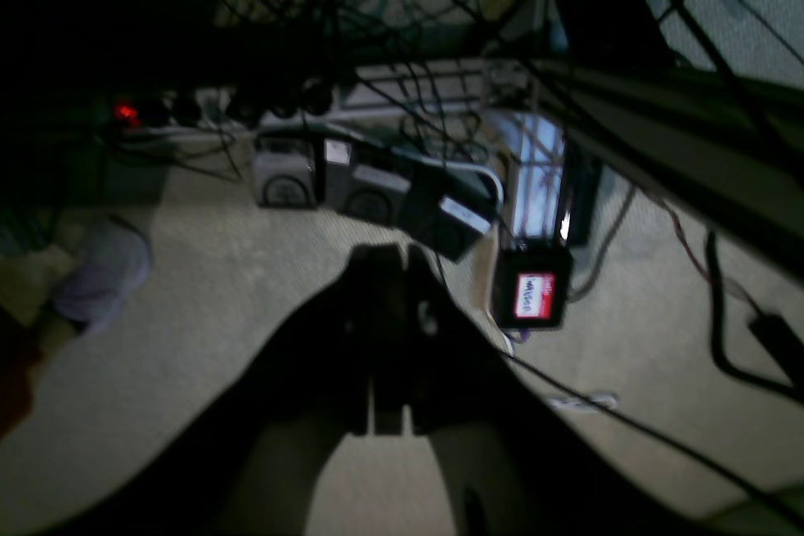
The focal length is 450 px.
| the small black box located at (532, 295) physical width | 9 centimeters |
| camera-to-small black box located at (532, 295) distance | 57 centimeters |
